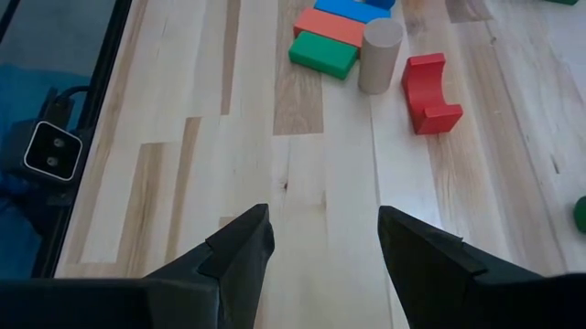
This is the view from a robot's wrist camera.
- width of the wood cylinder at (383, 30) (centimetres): 2.8
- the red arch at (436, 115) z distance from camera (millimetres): 228
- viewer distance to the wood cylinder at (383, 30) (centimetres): 22.6
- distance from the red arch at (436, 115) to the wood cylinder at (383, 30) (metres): 0.077
